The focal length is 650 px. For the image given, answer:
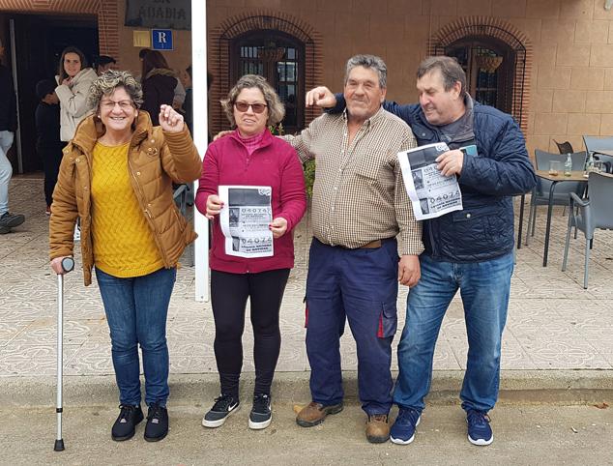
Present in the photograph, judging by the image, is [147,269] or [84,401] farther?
[84,401]

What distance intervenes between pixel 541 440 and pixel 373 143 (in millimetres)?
1882

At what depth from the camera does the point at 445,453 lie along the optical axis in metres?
3.43

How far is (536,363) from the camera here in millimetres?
4277

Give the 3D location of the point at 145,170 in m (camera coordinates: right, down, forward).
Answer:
(-0.80, -0.31, 3.26)

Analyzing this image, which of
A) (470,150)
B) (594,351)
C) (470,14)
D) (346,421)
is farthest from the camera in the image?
(470,14)

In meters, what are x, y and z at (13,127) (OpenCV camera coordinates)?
(-3.60, -1.30, 8.02)

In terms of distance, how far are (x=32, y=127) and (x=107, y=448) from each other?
9.96 m

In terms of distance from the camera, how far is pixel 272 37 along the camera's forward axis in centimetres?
1151

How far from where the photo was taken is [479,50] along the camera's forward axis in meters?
12.0

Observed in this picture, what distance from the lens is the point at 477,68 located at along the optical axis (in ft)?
39.6

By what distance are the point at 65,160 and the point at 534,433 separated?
9.58 ft

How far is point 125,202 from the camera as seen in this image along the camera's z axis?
3289 mm

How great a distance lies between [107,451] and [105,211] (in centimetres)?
126

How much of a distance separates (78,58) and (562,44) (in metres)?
8.76

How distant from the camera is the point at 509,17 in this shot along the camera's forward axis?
11648 millimetres

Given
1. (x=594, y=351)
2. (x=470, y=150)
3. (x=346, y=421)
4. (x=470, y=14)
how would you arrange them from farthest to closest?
(x=470, y=14), (x=594, y=351), (x=346, y=421), (x=470, y=150)

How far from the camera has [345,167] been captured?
129 inches

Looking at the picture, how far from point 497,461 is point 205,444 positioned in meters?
1.53

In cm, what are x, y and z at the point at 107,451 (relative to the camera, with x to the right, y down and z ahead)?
(-104, 115, 343)

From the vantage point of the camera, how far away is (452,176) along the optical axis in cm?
310

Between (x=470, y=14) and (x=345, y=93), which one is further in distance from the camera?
(x=470, y=14)

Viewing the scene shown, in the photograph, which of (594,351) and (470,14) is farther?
(470,14)
